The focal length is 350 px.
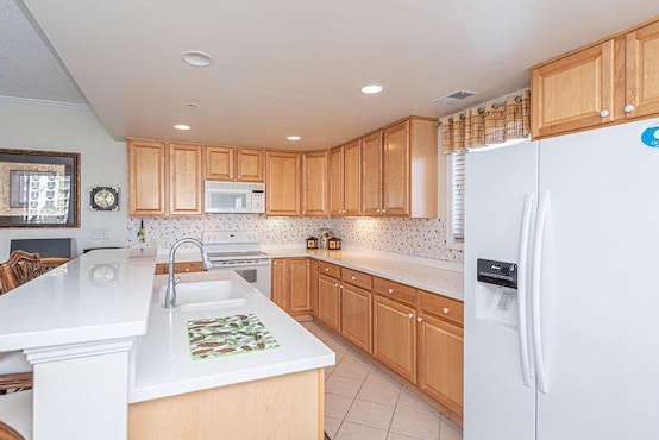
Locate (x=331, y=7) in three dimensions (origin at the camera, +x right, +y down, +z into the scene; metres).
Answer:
(0.00, -0.87, 1.45)

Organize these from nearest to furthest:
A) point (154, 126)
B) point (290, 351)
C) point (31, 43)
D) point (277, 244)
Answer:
point (290, 351)
point (31, 43)
point (154, 126)
point (277, 244)

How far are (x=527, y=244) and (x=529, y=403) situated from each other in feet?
2.41

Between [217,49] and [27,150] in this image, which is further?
[27,150]

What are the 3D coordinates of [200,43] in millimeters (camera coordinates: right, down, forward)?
(-646, -881, 1729)

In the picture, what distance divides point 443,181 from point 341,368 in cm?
192

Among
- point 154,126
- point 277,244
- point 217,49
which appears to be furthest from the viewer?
point 277,244

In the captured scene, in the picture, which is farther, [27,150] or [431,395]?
[27,150]

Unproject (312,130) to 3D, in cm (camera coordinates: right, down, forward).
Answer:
(-18, -90, 355)

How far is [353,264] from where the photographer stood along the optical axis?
11.5 feet

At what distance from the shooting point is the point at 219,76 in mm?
2155

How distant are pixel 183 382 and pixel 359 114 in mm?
2521

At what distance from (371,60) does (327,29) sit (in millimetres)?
416

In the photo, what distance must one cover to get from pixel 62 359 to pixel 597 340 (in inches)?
72.0

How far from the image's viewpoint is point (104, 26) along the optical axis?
154 centimetres

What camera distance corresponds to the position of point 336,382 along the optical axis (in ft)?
9.72

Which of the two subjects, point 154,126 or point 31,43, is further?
point 154,126

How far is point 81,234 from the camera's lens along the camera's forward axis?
373 cm

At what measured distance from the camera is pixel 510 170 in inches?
70.5

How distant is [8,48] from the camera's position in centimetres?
238

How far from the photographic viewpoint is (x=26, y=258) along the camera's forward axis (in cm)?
209

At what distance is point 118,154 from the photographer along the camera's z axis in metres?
3.89

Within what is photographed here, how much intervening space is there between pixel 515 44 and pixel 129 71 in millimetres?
2137
